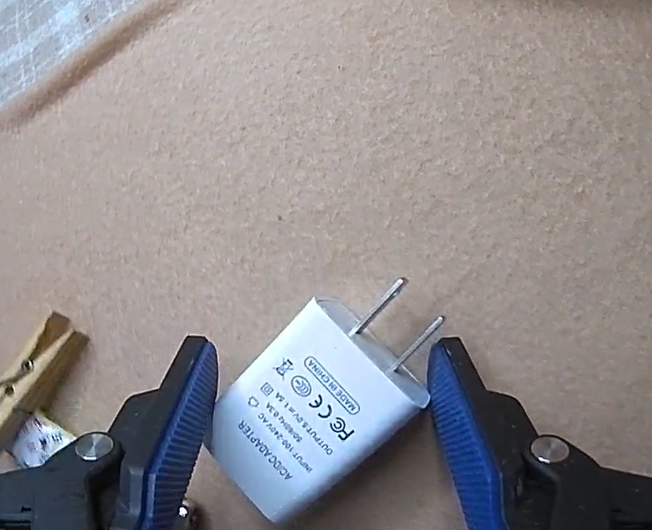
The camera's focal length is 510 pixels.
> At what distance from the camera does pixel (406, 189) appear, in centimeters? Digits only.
13.5
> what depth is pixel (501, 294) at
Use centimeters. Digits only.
12.7
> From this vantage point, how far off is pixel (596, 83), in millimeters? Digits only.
124
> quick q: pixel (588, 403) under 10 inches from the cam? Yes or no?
Yes
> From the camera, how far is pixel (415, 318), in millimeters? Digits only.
132
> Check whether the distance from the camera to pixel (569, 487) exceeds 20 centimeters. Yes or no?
No
